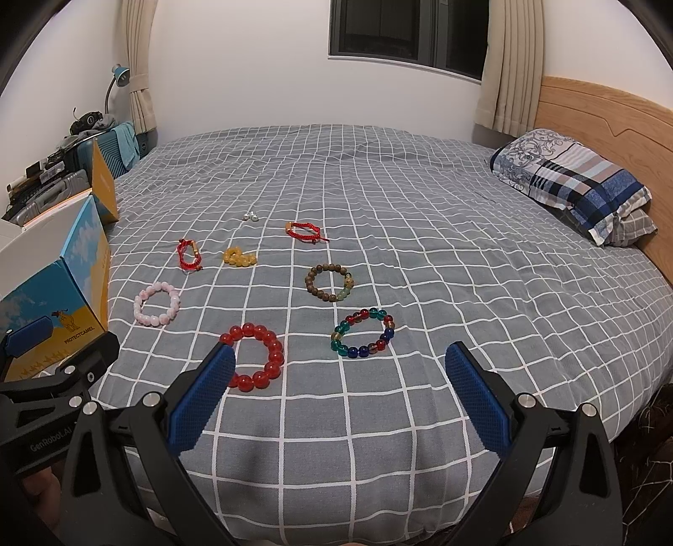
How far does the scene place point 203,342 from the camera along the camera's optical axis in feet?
0.74

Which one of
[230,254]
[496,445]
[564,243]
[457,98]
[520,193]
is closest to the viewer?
[496,445]

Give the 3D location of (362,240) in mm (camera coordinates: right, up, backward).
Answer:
(28, 50, -389)

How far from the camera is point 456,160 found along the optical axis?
0.92m

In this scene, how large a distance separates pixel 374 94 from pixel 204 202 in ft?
3.19

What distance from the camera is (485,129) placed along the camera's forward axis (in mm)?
1099

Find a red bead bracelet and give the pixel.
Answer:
(258, 357)

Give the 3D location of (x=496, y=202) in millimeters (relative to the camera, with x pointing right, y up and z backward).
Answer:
(435, 204, -628)

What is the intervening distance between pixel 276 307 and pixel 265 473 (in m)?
0.17

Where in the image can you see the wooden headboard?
(606, 105)

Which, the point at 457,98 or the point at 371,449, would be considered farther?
the point at 457,98

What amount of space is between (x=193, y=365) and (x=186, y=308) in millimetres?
86

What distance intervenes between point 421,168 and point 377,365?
2.636ft

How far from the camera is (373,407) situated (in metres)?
0.18

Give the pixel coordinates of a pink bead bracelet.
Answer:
[156, 304]

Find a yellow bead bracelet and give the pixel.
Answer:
(238, 257)

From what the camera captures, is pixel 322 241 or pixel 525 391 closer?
pixel 525 391

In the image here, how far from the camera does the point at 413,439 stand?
161 millimetres

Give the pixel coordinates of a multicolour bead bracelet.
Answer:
[364, 332]

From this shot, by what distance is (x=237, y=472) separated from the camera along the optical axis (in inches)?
5.12

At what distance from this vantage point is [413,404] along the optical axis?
184 mm

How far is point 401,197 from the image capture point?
0.58m

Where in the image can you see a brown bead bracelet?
(330, 282)
